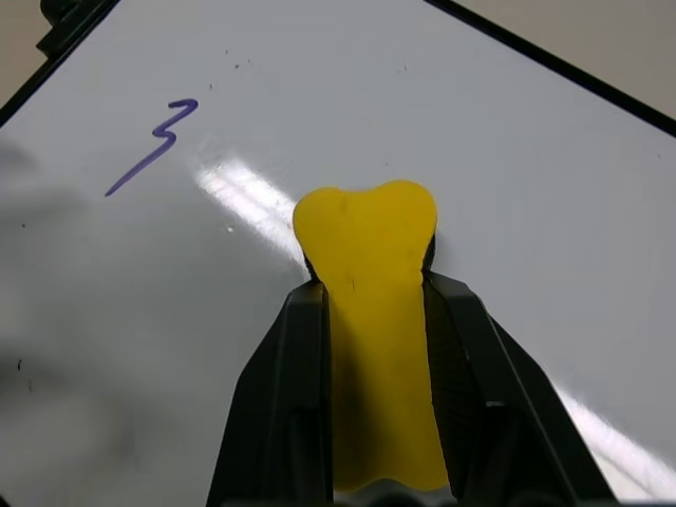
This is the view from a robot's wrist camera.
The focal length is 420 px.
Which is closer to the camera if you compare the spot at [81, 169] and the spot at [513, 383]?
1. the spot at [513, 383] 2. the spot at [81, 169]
1.

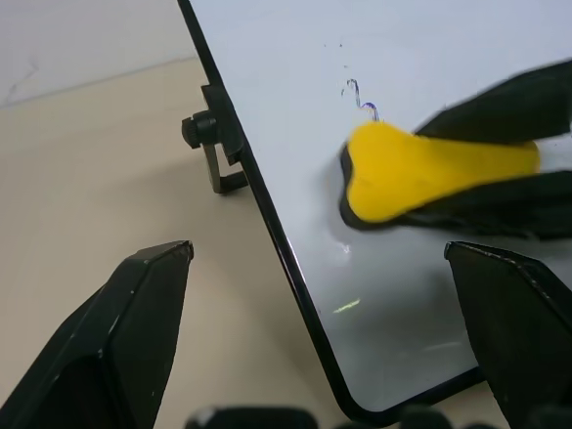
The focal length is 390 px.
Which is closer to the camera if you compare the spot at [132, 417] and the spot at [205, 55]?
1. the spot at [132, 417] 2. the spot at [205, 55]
1.

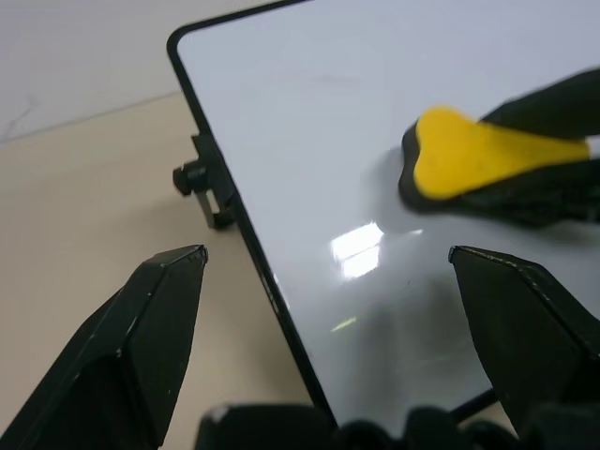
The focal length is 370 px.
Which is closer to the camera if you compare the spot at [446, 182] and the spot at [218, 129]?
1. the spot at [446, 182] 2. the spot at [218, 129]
1.

